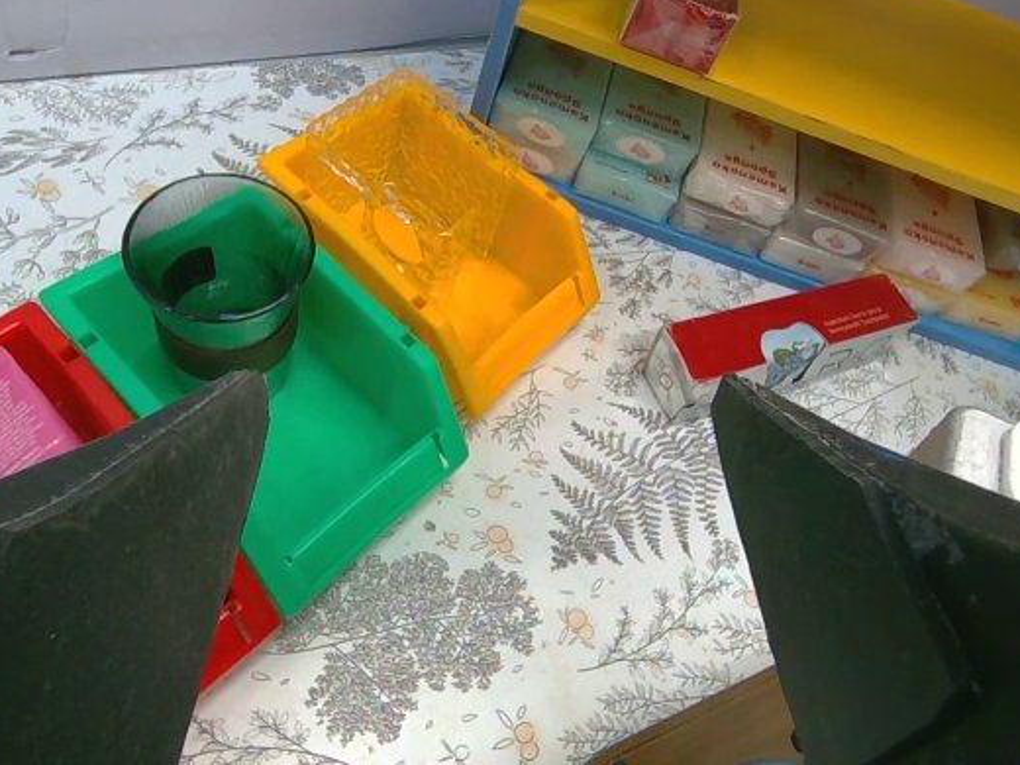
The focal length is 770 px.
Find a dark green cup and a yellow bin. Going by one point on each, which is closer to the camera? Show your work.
Dark green cup: pixel (220, 246), depth ≈ 39.6 cm
Yellow bin: pixel (485, 263), depth ≈ 51.1 cm
Compare the depths: 39.6 < 51.1
Closer: dark green cup
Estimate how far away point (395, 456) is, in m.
0.422
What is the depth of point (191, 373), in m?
0.381
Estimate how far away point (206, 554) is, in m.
0.120
